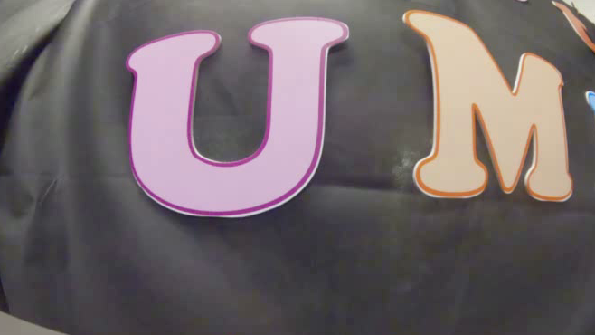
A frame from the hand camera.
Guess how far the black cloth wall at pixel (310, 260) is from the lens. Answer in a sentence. The camera is 30.1 cm from the black cloth wall at pixel (310, 260).
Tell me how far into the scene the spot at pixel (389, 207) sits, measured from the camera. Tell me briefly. Roughly 31.0 cm.
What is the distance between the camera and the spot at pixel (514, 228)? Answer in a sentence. I'd say 31.1 cm.
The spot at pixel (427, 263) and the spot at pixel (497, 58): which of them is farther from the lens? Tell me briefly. Probably the spot at pixel (497, 58).
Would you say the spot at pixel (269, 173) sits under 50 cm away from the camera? yes
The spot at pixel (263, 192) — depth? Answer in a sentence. I'd say 30.9 cm.
